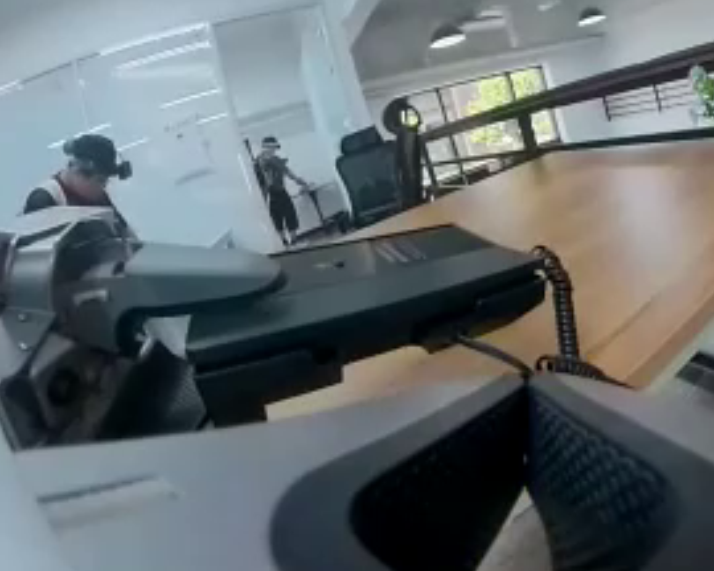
* **far object the spot at column 670, row 294 vs the spot at column 411, row 120:** The spot at column 411, row 120.
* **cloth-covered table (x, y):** No cloth-covered table visible.
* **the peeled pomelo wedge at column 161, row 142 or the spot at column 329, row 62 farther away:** Peeled pomelo wedge not visible.
* **pixel of the phone:** column 350, row 284
